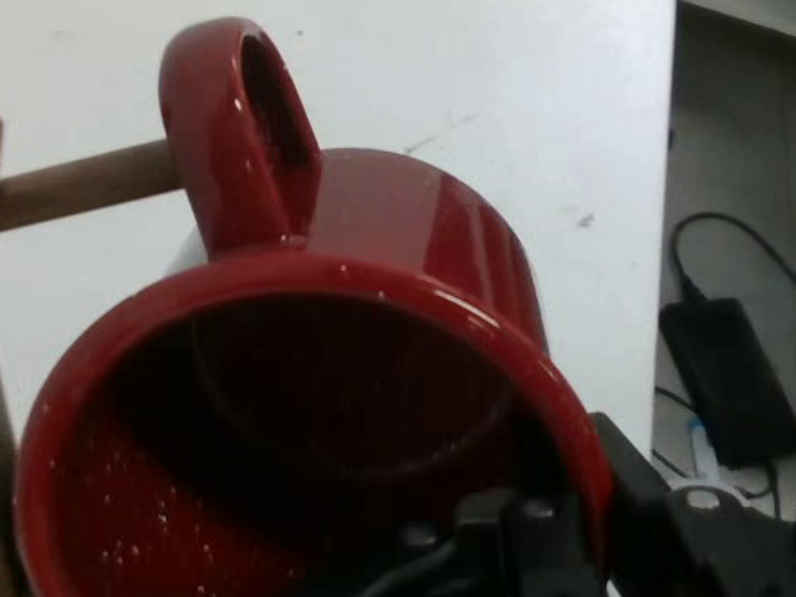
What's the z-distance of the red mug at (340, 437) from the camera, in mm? 235 millimetres
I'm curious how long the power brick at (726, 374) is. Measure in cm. 18.9 centimetres
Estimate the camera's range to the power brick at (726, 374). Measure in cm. 115.6 centimetres
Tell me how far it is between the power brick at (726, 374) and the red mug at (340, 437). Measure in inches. 39.0 inches
